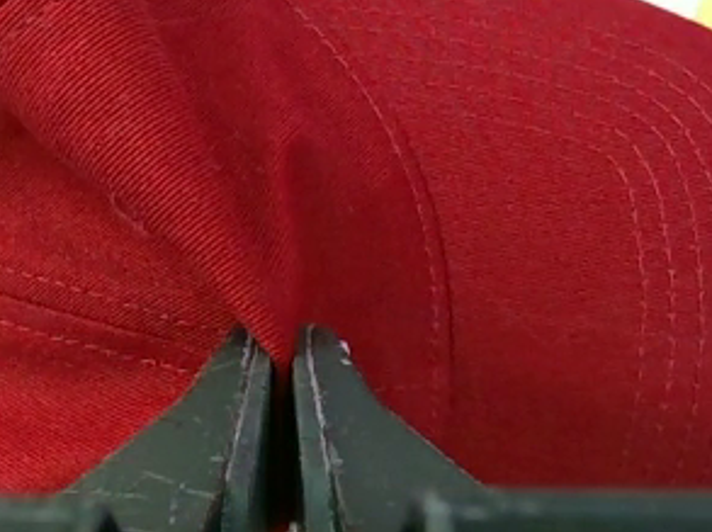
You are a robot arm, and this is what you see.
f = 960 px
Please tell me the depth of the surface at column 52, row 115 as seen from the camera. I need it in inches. Its depth is about 5.1 in.
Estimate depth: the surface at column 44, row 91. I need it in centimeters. It's roughly 12.9 cm from the lens.
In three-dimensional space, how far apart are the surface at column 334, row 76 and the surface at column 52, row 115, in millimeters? ~51 mm
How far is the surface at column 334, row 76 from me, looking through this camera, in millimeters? Roughly 161 mm.
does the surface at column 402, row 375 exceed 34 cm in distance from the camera no
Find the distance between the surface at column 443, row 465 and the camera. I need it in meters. 0.090 m, roughly.
